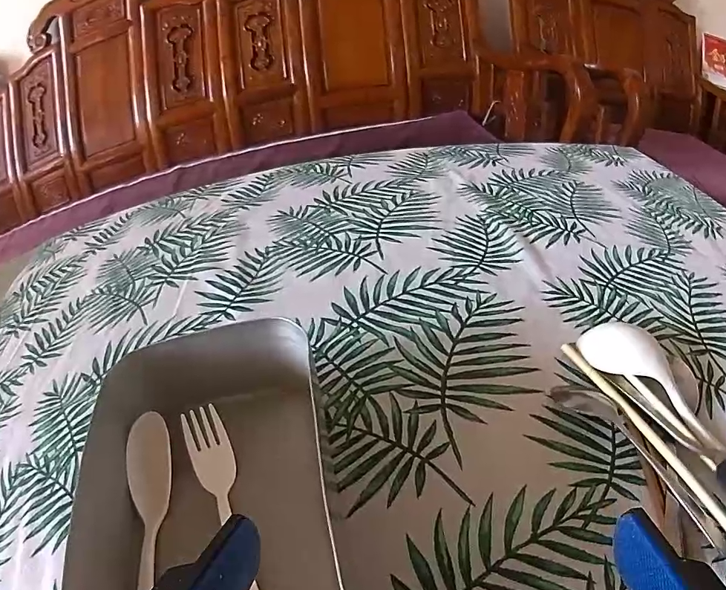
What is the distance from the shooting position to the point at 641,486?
7.43 inches

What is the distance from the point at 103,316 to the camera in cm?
38.3

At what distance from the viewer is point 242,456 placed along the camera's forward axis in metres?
0.235

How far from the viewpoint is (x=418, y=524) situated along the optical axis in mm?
193

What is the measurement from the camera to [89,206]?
104.5cm

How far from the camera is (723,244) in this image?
38.8cm

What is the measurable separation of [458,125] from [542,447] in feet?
3.391

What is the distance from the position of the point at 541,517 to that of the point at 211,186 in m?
0.579

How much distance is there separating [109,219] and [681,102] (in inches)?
64.15

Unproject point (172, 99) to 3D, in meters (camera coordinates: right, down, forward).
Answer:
(-0.539, -0.561, 1.116)

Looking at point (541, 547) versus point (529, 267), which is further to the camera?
point (529, 267)

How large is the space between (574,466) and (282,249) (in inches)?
12.35

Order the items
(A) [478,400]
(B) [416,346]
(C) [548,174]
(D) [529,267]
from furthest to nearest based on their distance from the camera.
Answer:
(C) [548,174] → (D) [529,267] → (B) [416,346] → (A) [478,400]

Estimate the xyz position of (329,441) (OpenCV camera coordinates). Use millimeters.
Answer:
(-19, 79, 241)

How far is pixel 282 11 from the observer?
3.499 feet

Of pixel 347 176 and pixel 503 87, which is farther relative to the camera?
pixel 503 87

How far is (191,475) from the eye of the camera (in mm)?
226
